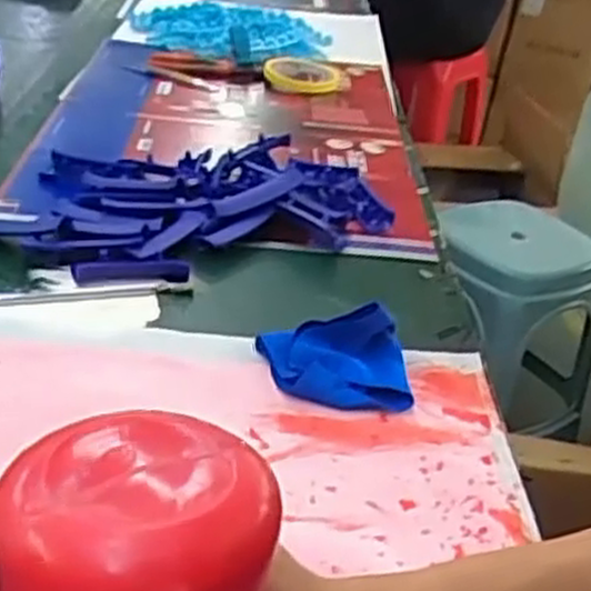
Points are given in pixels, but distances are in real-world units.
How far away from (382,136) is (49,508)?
87.1 cm

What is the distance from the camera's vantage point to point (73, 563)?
0.592 feet

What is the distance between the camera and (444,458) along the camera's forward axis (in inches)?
20.36

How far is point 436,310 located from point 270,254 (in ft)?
0.479

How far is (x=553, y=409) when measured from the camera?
5.589ft

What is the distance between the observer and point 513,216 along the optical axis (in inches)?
66.17

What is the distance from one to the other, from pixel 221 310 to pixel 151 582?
1.520ft

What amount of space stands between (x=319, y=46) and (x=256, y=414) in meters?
0.912

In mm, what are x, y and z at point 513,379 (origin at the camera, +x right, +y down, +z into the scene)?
(420, 162, 1691)

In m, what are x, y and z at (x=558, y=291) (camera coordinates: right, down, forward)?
(0.456, -0.006, 1.528)

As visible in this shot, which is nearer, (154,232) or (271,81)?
(154,232)

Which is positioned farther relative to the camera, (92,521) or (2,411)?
(2,411)

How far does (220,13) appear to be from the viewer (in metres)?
1.328

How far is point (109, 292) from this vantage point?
0.644 metres

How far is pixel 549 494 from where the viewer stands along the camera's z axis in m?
1.179

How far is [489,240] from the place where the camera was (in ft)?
5.251

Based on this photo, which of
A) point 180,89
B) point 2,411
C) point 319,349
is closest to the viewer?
point 2,411

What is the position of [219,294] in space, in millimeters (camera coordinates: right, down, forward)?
(-56, 0, 660)

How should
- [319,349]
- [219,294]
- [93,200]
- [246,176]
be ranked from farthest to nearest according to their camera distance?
[246,176] > [93,200] > [219,294] > [319,349]

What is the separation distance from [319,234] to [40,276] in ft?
0.774

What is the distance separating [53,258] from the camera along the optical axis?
2.149ft

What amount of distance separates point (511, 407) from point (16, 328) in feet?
4.152

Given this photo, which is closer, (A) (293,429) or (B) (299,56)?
(A) (293,429)
